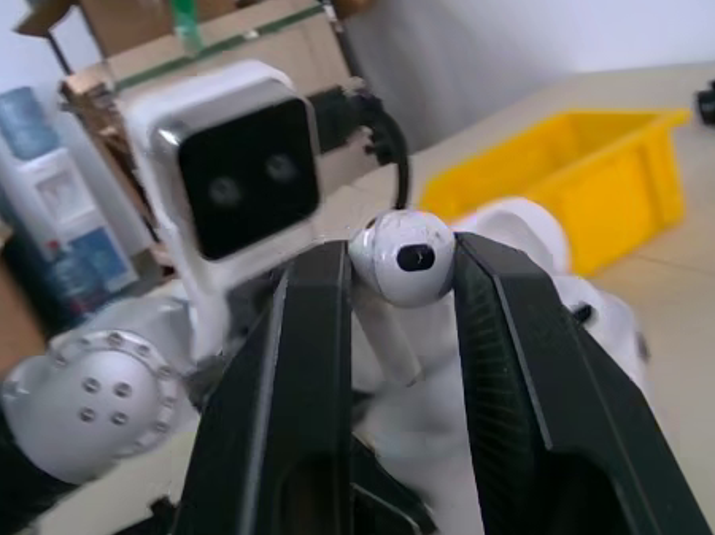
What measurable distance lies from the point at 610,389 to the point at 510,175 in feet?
1.51

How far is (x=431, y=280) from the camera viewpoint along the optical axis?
0.10 m

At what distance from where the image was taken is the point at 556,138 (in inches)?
20.18

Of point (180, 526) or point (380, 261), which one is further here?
point (380, 261)

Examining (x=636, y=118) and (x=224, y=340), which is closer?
(x=224, y=340)

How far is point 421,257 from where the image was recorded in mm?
95

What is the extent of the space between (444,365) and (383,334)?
15 mm

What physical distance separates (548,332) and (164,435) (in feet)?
0.72

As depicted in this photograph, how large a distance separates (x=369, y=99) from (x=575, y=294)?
4.81 inches

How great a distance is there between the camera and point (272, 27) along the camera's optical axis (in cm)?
114.4

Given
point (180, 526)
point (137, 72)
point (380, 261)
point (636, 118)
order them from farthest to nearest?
point (137, 72), point (636, 118), point (380, 261), point (180, 526)

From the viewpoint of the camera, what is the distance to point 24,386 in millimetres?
247

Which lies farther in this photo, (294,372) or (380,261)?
(380,261)

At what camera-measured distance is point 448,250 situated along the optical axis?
9.6 cm

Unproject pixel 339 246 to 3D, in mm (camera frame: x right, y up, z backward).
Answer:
(-3, 3, -96)

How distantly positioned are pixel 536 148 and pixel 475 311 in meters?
0.46

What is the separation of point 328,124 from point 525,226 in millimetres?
98

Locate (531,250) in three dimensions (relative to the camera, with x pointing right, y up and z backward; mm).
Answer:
(35, 4, -125)

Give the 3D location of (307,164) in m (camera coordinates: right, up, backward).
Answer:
(-0.015, 0.031, -0.187)

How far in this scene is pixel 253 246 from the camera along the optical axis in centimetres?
18.8

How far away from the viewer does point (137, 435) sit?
0.817 ft

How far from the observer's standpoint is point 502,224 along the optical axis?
128mm

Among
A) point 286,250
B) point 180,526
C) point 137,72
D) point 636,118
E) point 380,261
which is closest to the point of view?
point 180,526
